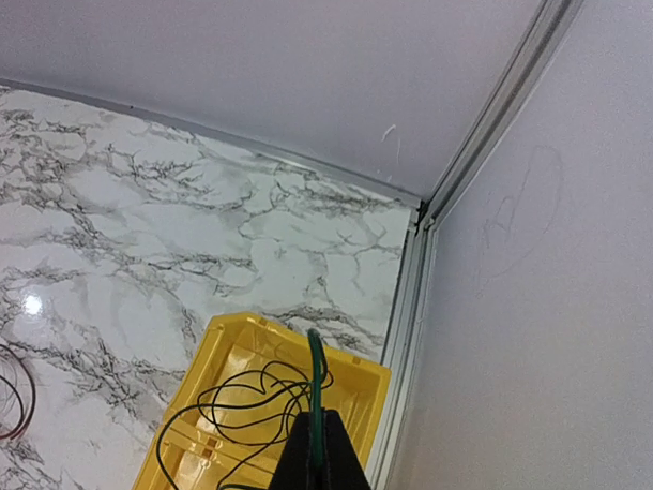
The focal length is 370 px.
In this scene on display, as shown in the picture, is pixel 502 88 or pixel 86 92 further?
pixel 86 92

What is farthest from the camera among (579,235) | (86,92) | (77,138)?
(86,92)

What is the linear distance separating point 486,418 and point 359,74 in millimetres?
398

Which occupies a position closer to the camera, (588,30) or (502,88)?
(588,30)

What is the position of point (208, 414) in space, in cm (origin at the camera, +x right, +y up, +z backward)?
(-11.5, -16.7, -32.6)

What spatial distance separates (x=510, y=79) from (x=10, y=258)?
653mm

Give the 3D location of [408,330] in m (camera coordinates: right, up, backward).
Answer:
(0.102, -0.106, -0.443)

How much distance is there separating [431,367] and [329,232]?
21.1cm

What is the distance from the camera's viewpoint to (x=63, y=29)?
0.44 metres

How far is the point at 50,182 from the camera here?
43.0 cm

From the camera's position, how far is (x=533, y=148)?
0.32 meters

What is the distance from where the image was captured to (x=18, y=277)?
0.35 metres

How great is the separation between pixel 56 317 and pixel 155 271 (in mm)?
136

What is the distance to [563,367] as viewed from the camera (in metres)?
0.19

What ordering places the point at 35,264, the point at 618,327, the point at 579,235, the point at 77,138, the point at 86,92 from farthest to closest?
the point at 86,92
the point at 77,138
the point at 35,264
the point at 579,235
the point at 618,327

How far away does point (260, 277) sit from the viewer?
42.4 centimetres

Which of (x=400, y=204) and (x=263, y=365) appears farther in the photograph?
(x=400, y=204)

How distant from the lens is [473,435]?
0.25 m

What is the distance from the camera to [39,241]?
15.00 inches

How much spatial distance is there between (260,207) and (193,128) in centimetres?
19.1

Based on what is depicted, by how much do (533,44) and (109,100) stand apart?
65.2 centimetres

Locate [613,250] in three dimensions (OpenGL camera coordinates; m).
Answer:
(0.174, -0.004, -0.177)

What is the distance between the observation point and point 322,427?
0.273ft
